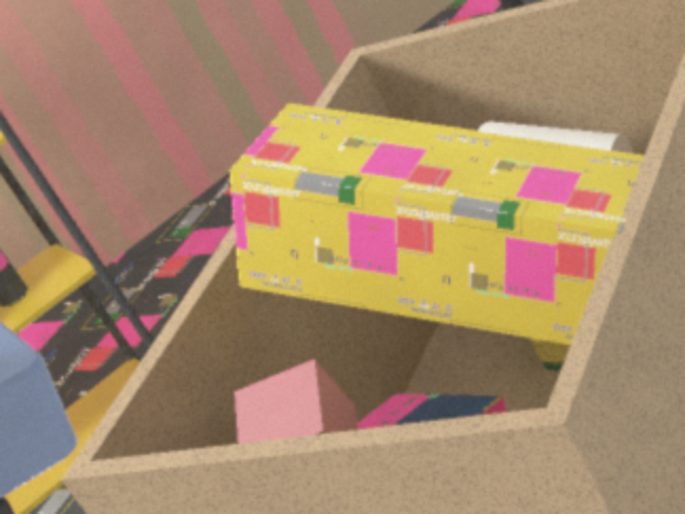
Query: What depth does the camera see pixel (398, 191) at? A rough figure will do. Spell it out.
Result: Seventy-four centimetres.
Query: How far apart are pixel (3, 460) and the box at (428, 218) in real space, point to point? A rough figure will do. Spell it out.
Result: Thirty-six centimetres.
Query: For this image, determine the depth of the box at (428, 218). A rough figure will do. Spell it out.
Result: Seventy-four centimetres.
